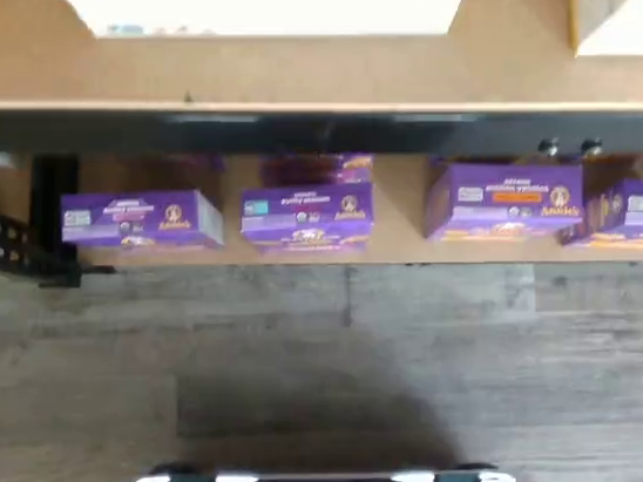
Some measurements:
Give me the depth of the point at column 581, row 287. Answer in m. A rough figure will do. Number only.
1.00
Depth check: is the point at column 316, row 352 in front of the point at column 591, row 86 from the camera's point of view? Yes or no?
No.
How much is the distance from the point at column 175, row 212 to the point at column 316, row 352? Answer in m. A rough figure will do. Number only.
0.35
depth of the point at column 453, row 191
Answer in m. A rough figure will do. Number only.
0.74
Could you estimate how far the point at column 175, row 212 is from the camera? Answer in m. A rough figure will do. Number only.
0.74
What's the camera's distance to the point at column 232, row 65? Answer in m. A rough figure will do. Number only.
0.29
